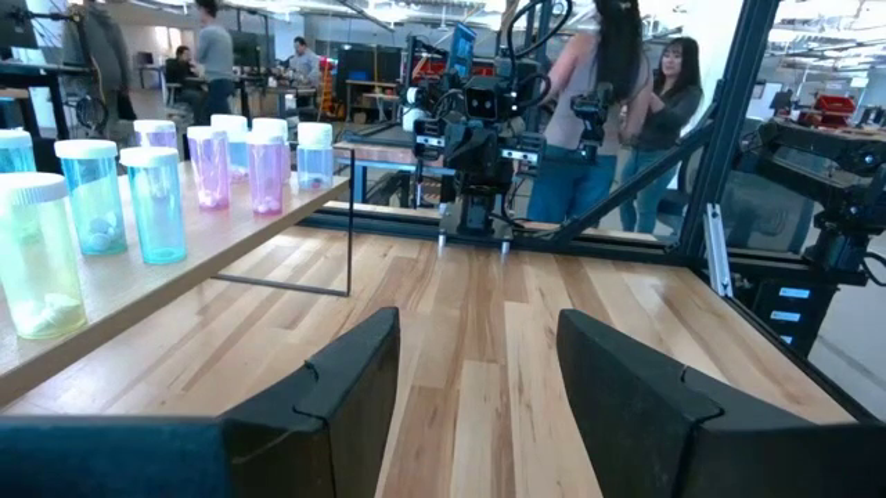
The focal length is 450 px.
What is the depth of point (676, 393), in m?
0.07
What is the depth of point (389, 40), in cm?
441.7
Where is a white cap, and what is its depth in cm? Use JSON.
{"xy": [72, 150], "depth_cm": 23.4}
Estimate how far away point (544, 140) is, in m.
0.56
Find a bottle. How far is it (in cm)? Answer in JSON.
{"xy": [38, 269], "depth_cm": 17.1}
